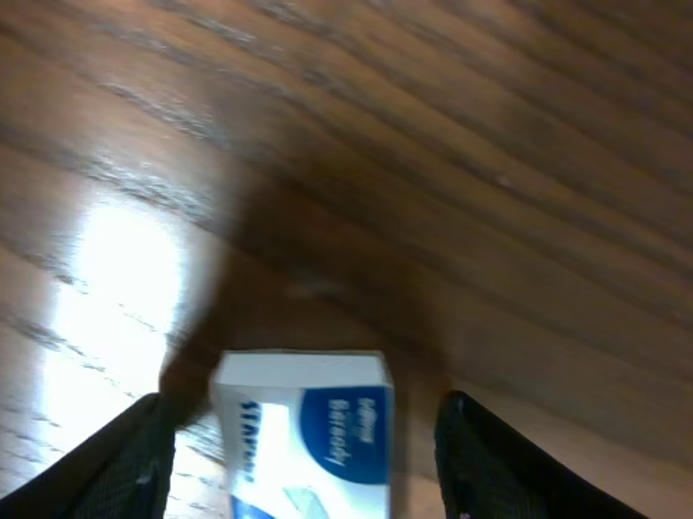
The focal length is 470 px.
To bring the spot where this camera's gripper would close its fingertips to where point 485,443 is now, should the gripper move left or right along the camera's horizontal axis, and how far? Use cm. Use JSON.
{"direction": "right", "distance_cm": 3.1}

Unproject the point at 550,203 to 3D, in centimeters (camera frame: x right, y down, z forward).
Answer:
(3.7, -1.0, 8.8)

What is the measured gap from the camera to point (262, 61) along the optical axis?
0.077 m

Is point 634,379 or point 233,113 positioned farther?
point 634,379

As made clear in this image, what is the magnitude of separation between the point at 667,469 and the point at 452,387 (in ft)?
0.173

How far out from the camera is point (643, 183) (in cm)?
8.8

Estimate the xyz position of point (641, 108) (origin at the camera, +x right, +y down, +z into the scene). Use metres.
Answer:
(0.050, -0.026, 0.084)

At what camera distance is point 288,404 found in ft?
0.266

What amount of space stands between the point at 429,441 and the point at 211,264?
5.9cm

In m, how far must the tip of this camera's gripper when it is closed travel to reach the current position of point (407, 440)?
0.024

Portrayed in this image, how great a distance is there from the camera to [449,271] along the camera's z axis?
91 mm

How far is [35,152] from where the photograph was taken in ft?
0.255

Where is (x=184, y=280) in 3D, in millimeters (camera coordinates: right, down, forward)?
(-31, 4, 87)

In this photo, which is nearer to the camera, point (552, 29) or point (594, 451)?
point (552, 29)

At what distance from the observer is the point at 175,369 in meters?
0.093

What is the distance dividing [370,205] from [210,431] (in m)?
0.059

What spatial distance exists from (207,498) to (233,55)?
0.093 meters

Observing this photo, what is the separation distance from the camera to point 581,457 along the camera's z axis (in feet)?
0.348

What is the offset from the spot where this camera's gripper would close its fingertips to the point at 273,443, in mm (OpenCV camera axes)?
(-3, -2, -12)

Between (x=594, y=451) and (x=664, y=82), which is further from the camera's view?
(x=594, y=451)

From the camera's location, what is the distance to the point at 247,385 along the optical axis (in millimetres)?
80

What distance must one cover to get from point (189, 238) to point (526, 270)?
0.063m

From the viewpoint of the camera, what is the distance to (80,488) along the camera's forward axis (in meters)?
0.057

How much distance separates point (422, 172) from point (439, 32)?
0.90 inches
